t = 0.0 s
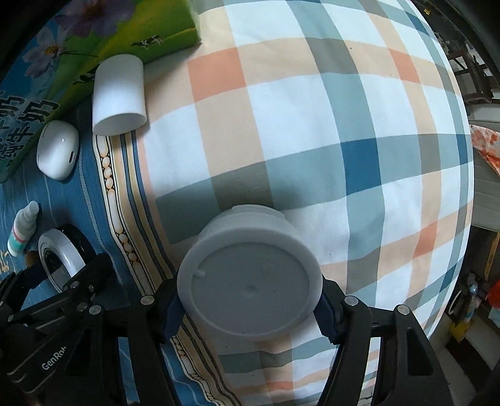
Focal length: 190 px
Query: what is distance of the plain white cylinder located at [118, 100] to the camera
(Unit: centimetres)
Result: 6.8 cm.
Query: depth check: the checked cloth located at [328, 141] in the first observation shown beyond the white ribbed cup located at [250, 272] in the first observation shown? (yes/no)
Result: Yes.
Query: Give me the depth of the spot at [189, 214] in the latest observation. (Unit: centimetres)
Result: 11.3 cm.
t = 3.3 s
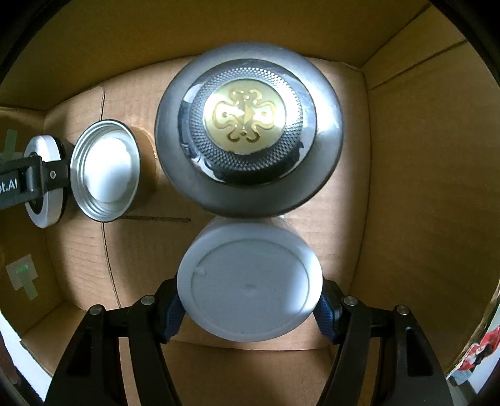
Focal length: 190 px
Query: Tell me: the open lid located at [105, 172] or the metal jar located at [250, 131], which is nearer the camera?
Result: The metal jar.
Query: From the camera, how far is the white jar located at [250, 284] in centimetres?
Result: 7.7 cm.
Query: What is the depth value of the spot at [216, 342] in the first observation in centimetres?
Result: 13.5 cm.
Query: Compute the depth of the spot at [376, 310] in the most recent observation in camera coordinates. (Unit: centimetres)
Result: 6.6 cm.
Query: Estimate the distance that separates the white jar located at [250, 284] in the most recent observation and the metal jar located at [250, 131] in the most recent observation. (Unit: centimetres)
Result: 6.0 cm.
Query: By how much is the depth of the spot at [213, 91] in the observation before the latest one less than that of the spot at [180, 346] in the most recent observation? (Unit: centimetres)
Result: 4.2 cm.
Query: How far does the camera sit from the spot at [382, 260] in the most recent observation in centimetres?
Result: 9.3 cm.
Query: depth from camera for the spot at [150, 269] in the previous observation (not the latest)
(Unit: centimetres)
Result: 12.1 cm.
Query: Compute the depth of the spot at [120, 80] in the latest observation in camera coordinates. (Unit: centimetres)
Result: 9.1 cm.
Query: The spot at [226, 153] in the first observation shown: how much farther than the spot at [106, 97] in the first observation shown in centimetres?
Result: 4.2 cm.
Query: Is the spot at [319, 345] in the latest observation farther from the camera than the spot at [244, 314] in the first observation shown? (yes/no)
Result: Yes.
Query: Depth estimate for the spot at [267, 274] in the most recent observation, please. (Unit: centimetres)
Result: 7.6 cm.
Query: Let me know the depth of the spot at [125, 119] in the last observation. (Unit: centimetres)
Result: 9.9 cm.
